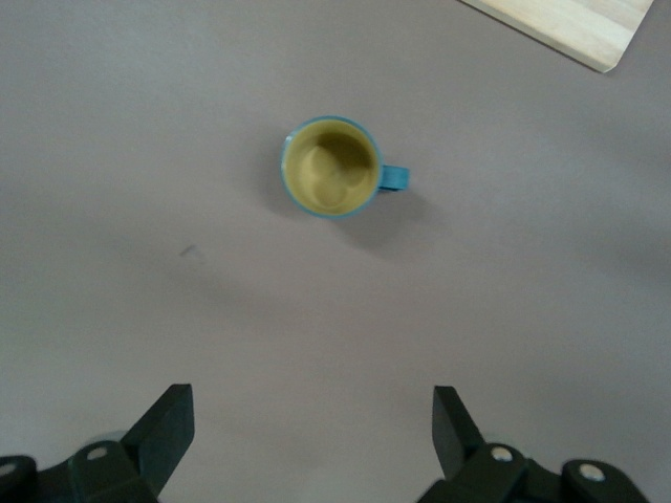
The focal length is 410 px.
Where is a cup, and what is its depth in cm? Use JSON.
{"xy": [333, 172], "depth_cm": 36.1}
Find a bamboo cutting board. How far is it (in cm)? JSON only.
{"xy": [592, 31], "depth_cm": 38.5}
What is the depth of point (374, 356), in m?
0.446
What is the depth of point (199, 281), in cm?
44.3
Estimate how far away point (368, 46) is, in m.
0.408
